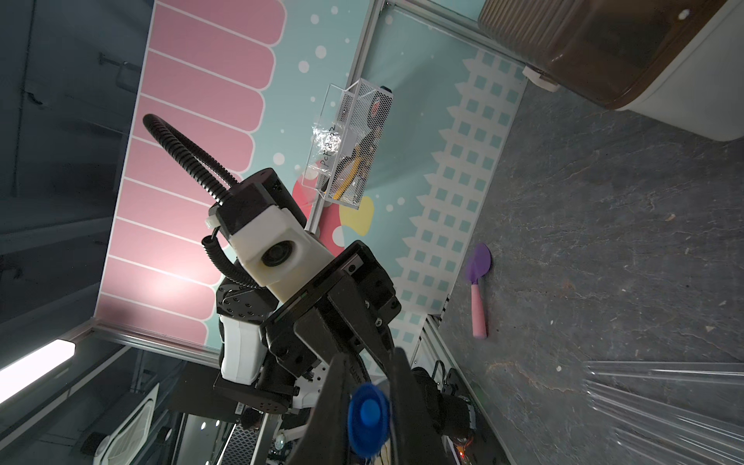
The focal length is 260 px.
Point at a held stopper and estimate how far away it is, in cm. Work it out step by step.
Pixel: (368, 418)
Opposite edges: (348, 421), (388, 421)
Size in pixels = 388 − 348 = 40 px
Actual size ≈ 1.1 cm
Distance from the camera = focal length × actual size ÷ size in pixels = 260 × 1.1 ÷ 40 = 7.2 cm
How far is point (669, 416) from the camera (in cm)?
24.9
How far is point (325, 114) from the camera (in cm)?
63.7
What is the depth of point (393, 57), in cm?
67.5
